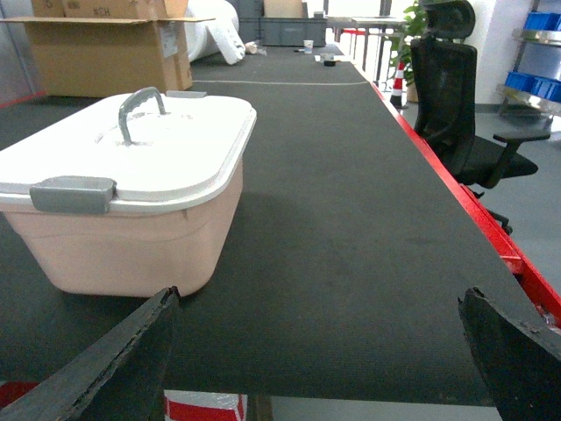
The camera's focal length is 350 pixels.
Can you tell if the spot at column 68, row 184 is closer to the camera than the black office chair at column 461, row 105?
yep

Checking: how far is the spot at column 538, row 402 from my camera right now? Measure in centimeters.
7.5 centimetres

closest to cam between the spot at column 34, row 39 and the spot at column 254, row 279?
the spot at column 254, row 279

Tell which is farther away: the spot at column 18, row 324 or the spot at column 443, row 212.
the spot at column 443, row 212

Depth of the spot at column 340, row 277 from the viewer? Measure in centimeters.
44.0 centimetres

